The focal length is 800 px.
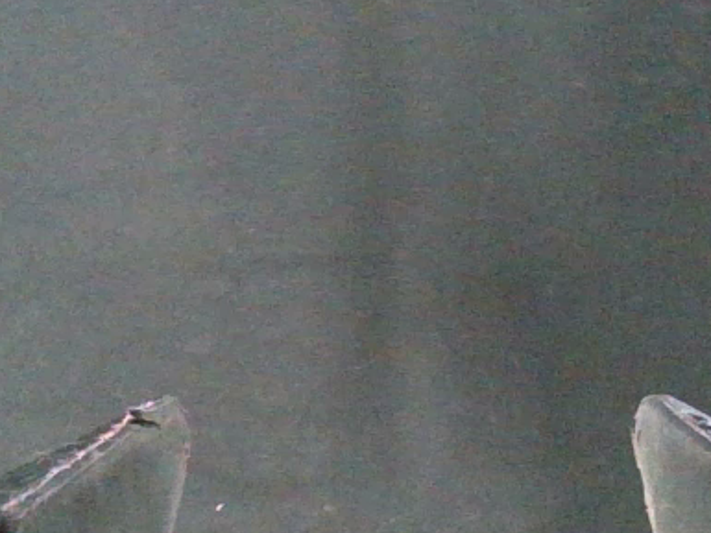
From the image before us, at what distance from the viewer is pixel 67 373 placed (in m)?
0.297

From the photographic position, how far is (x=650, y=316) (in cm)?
21.8

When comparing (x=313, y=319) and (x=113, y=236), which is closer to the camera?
(x=313, y=319)

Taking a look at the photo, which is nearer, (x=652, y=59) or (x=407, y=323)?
(x=652, y=59)

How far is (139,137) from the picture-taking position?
0.282 meters

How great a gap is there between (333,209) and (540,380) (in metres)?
0.083

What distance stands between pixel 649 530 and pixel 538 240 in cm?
9.0

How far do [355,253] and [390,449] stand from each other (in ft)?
0.205

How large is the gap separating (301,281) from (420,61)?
0.077 m

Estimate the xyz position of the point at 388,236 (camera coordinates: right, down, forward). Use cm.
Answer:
(1.1, -0.9, 24.8)

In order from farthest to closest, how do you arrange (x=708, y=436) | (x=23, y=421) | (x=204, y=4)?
(x=23, y=421) → (x=204, y=4) → (x=708, y=436)

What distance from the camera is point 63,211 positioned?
0.968 ft

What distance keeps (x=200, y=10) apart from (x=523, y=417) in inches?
6.60

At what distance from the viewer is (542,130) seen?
0.752 feet

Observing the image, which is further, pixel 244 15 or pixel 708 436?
pixel 244 15

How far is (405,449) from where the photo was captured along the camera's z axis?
248 mm

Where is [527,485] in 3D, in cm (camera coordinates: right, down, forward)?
(5.2, 6.6, 23.3)

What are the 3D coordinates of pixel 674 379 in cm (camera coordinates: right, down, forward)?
(9.0, 3.2, 21.6)

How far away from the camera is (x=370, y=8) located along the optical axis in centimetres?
24.8

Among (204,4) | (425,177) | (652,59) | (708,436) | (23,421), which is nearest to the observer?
(708,436)

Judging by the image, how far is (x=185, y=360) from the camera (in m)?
0.277

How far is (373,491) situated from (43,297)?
14.2cm

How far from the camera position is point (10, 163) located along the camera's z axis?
0.303 metres
